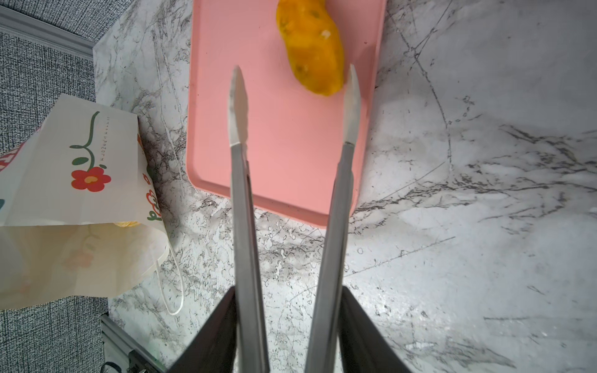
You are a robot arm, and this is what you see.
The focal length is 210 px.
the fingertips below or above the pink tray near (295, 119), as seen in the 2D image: below
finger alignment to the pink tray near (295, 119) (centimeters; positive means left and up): [-1, 4]
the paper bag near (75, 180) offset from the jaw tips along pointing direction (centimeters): 19
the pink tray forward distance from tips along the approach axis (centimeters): 17
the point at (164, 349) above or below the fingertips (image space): below
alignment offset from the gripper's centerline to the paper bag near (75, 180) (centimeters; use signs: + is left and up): [28, -4]
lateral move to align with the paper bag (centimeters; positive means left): 28
